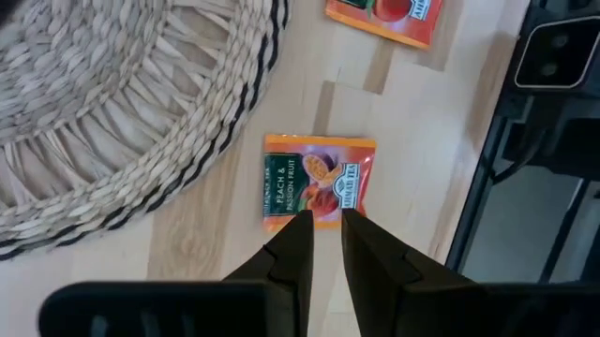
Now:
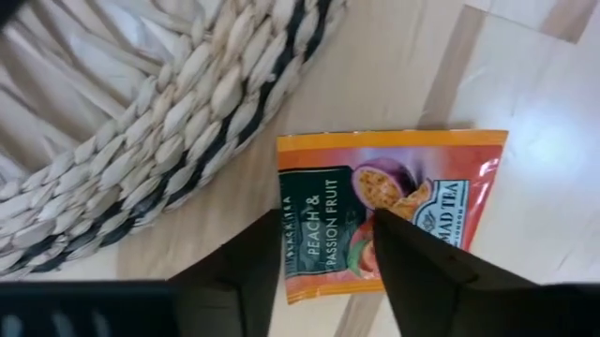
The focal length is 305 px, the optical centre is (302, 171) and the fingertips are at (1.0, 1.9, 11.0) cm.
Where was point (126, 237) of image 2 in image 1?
[161, 206]
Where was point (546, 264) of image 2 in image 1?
[401, 209]
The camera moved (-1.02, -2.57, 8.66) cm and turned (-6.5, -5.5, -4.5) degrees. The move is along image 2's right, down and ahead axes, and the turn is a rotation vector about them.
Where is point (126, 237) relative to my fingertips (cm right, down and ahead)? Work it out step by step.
Same point in image 1: (161, 206)
Lens distortion: small
With the camera's turn undone = (161, 206) rotated by (6.5, 5.5, 4.5) degrees = (195, 161)
Parallax in y = 161 - 237 = -76 px
Pixels from centre = 161 - 171 = -10 px
Depth = (focal length × move down - pixels from centre × move ahead) / parallax = (305 × (-2.57) - (-10) × 8.66) / (-76) = (-783.85 - (-86.6)) / (-76) = -697.25 / (-76) = 9.2 cm
Right of the camera = (x - centre x) × depth / focal length = (126 - 302) × 9.2 / 305 = -5.3 cm
Down from the camera = (y - centre y) × depth / focal length = (237 - 171) × 9.2 / 305 = 2.0 cm
Offset = (right, down, depth) - fingertips = (-5.3, 2.0, 9.2) - (1.0, 1.9, 11.0) = (-6.3, 0.1, -1.8) cm
Between the fingers? no
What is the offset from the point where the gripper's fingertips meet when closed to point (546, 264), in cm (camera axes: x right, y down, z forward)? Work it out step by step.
Same point in image 1: (401, 209)
Lens distortion: small
With the camera's turn undone = (401, 209) rotated by (6.5, 5.5, 4.5) degrees = (431, 184)
Parallax in x = 431 - 546 = -115 px
Pixels from centre = 431 - 302 = 129 px
Depth = (focal length × move right - pixels from centre × move ahead) / parallax = (305 × (-1.02) - 129 × 8.66) / (-115) = (-311.1 - 1117.14) / (-115) = -1428.24 / (-115) = 12.4 cm
Right of the camera ≈ 10.1 cm
Down from the camera ≈ 3.8 cm
Offset = (right, down, depth) - fingertips = (10.1, 3.8, 12.4) - (1.0, 1.9, 11.0) = (9.1, 1.9, 1.4) cm
Between the fingers? no
